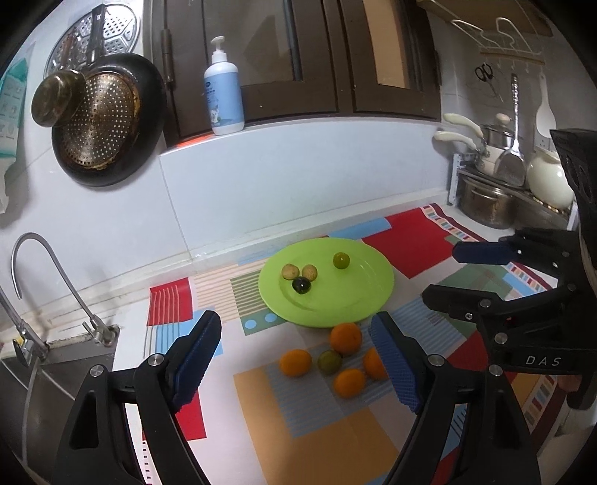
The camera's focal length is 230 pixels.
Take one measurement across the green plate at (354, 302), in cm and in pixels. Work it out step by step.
True size ~ 21.8 cm
Edges: (259, 277), (394, 288)
Apparent size = sqrt((394 - 259)**2 + (288 - 277)**2) = 135 px
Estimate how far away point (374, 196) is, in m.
0.502
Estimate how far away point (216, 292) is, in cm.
38.7
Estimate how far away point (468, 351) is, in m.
0.219
